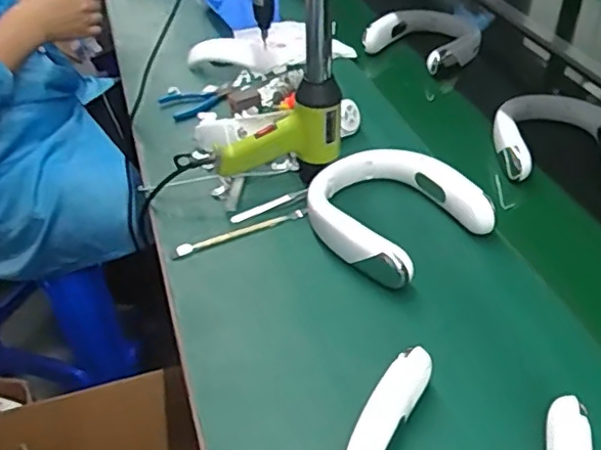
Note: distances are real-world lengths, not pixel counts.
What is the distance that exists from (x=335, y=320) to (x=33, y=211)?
0.648 meters

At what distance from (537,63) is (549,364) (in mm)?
1679

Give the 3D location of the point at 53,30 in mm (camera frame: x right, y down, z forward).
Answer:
(-372, -302, 998)

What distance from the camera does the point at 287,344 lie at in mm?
644

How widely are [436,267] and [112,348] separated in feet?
3.110

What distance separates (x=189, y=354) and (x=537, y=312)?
1.214 feet

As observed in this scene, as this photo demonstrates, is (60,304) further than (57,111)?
Yes

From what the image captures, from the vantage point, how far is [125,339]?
55.79 inches

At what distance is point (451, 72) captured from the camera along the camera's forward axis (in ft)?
3.651

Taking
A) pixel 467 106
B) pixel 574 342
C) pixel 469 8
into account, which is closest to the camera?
pixel 574 342

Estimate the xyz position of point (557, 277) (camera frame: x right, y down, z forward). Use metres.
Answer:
(0.359, 0.073, 0.809)

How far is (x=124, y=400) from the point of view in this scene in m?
0.858

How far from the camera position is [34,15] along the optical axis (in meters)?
0.983

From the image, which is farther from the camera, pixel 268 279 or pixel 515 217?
pixel 515 217

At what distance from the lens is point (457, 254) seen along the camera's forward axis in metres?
0.707

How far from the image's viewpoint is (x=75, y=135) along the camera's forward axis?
1.141 meters

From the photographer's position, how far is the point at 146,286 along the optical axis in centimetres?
138.4

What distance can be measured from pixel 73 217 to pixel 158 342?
1.392 feet

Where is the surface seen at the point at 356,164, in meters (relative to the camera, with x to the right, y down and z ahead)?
(0.078, -0.082, 0.809)

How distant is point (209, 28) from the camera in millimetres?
1297

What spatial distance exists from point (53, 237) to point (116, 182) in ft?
0.445

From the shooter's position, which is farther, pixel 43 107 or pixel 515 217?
pixel 43 107

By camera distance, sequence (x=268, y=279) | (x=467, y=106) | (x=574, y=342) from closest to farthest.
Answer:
(x=574, y=342), (x=268, y=279), (x=467, y=106)
